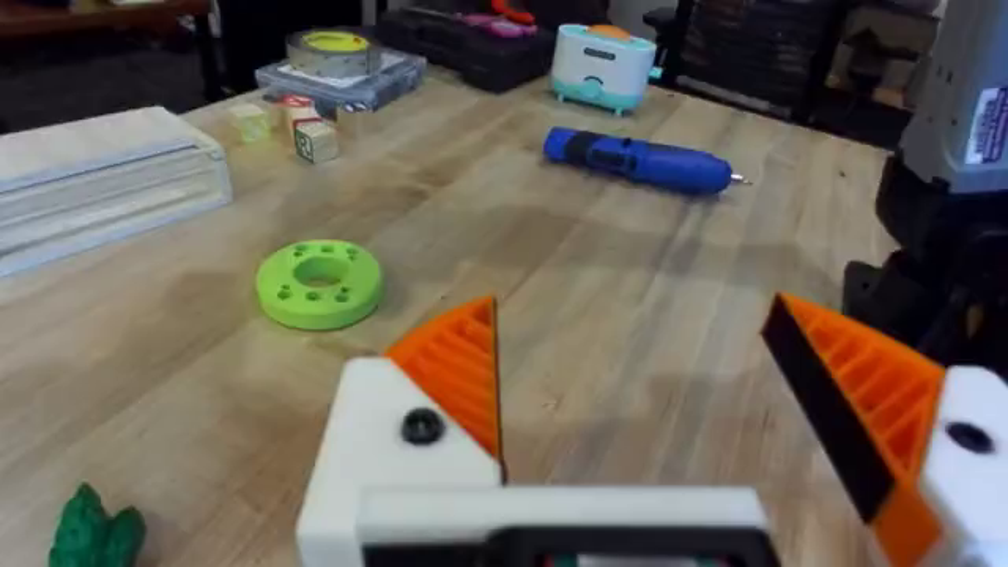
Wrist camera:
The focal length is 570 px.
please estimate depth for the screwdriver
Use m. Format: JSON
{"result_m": 0.613}

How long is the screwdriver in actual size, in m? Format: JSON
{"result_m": 0.208}

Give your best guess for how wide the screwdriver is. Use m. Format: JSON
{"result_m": 0.045}

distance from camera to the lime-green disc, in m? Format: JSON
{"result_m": 0.433}

